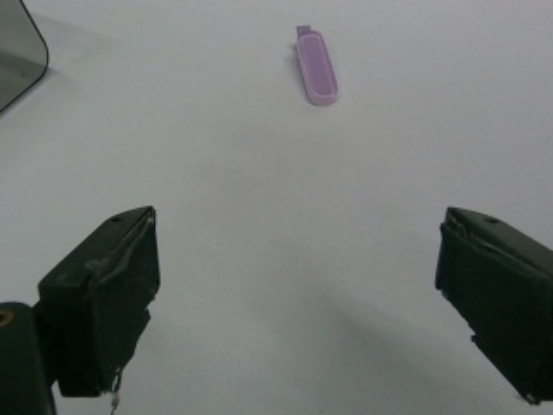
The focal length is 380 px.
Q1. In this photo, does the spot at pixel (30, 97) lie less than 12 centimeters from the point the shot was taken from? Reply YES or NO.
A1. NO

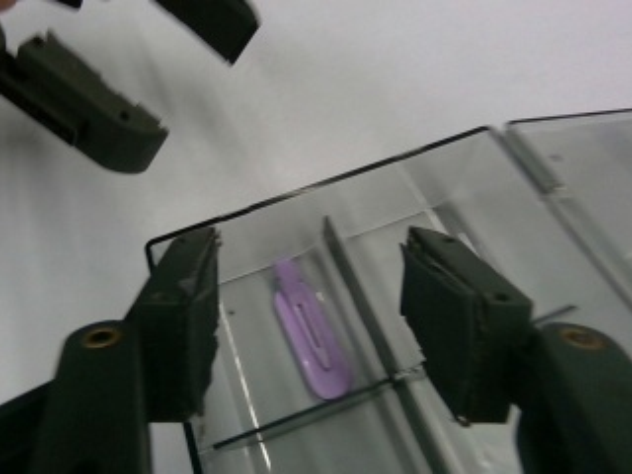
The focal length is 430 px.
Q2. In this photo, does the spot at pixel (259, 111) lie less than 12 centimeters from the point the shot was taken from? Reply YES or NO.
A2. NO

